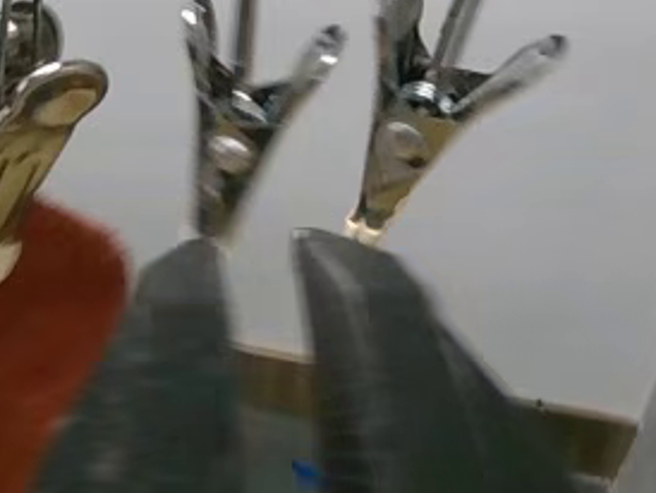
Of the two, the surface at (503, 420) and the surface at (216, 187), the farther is the surface at (216, 187).
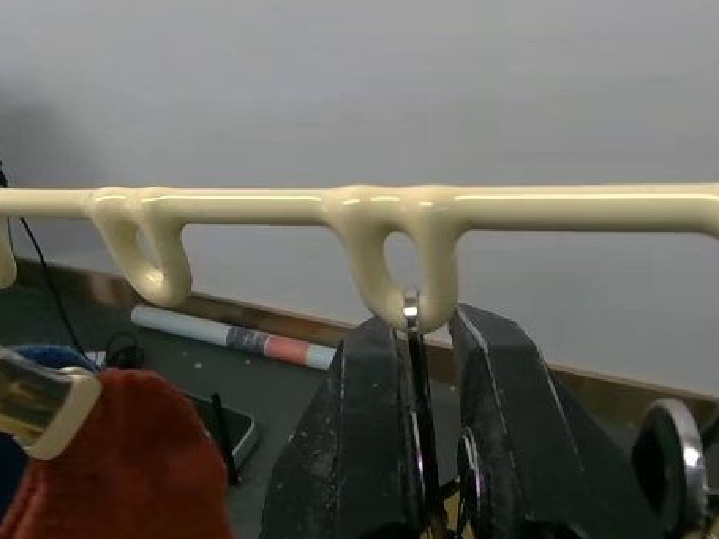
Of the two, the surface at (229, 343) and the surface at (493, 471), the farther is the surface at (229, 343).
